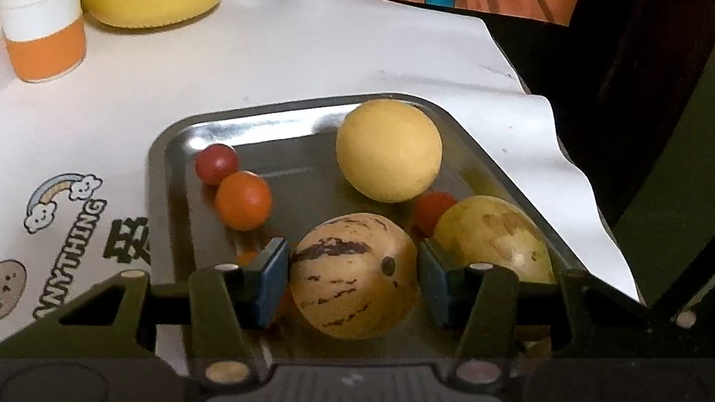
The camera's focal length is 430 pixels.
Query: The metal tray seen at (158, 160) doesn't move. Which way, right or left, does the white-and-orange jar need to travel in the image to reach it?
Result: right
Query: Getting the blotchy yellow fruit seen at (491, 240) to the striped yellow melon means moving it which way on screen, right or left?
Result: left
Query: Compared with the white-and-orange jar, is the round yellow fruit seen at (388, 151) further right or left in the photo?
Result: right
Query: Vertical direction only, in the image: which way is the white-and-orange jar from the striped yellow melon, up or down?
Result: up
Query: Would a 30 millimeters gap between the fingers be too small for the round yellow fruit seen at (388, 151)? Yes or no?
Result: yes
